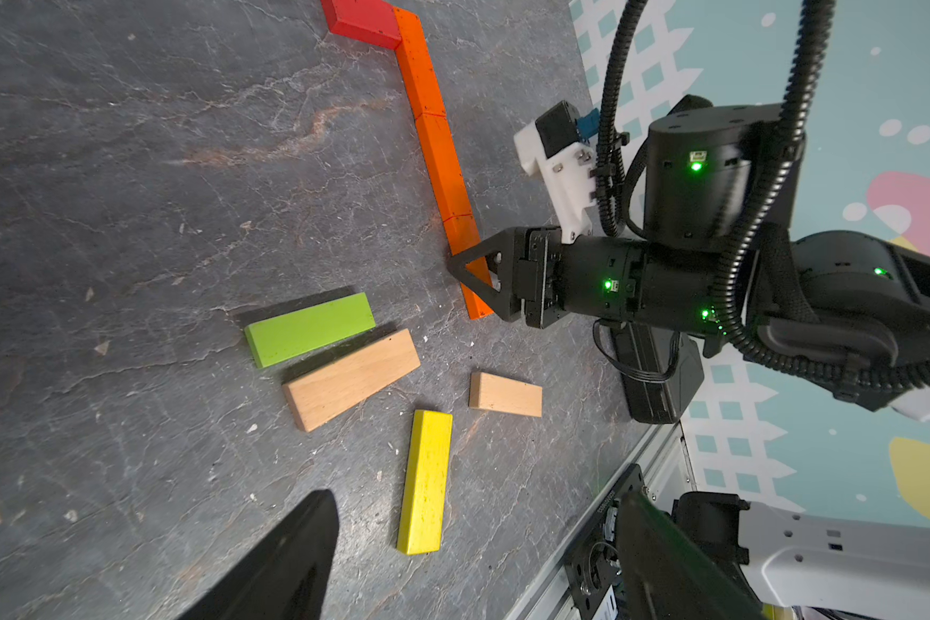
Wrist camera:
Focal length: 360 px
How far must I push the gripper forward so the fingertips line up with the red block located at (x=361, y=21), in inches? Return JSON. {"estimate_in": 11.4}
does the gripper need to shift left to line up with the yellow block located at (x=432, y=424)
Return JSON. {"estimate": true}
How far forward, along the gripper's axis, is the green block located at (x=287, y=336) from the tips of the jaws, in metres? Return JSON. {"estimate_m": 0.120}
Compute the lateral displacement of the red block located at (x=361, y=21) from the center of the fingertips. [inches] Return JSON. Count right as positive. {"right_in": -3.5}
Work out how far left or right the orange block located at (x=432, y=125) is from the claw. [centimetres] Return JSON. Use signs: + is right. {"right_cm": -3.7}
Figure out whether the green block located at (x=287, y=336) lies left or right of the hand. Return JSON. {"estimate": "left"}
